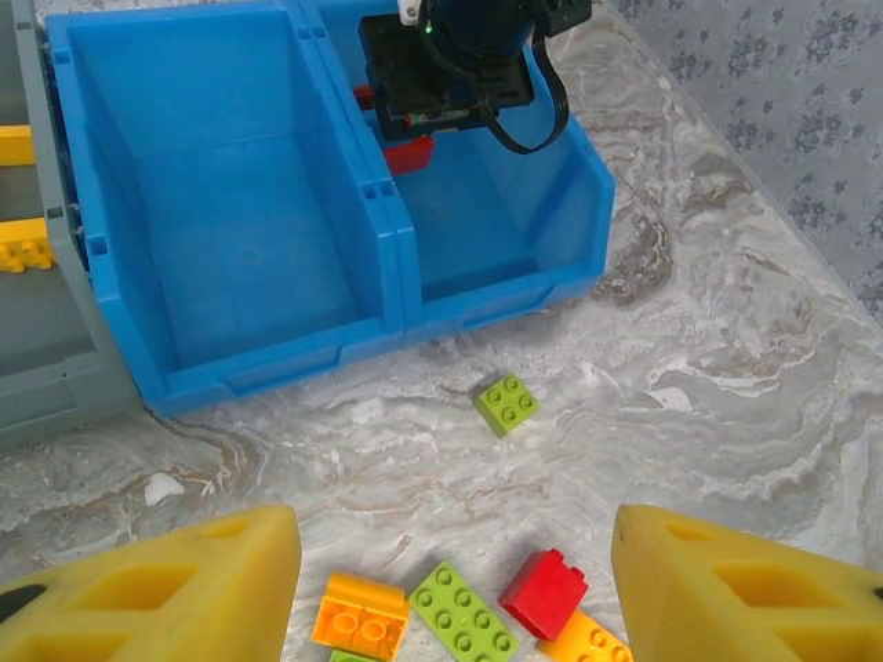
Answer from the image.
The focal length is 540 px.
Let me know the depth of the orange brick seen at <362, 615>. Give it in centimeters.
It's roughly 29.3 centimeters from the lens.
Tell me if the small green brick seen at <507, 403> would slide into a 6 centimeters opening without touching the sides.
Yes.
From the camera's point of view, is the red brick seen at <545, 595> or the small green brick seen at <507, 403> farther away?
I'd go with the small green brick.
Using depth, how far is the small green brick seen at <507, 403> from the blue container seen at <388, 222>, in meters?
Just about 0.149 meters.
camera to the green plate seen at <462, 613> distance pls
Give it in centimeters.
Roughly 31.1 centimeters.
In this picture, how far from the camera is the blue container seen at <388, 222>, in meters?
It's about 0.302 meters away.
